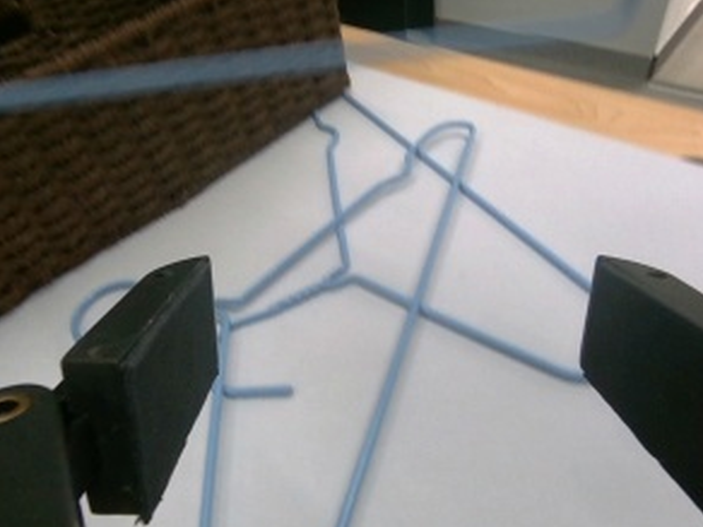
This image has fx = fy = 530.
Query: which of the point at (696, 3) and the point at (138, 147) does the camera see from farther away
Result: the point at (696, 3)
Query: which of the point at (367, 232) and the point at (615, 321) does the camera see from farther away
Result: the point at (367, 232)
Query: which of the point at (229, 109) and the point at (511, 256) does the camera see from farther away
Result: the point at (229, 109)
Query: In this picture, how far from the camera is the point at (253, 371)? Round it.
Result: 27 cm
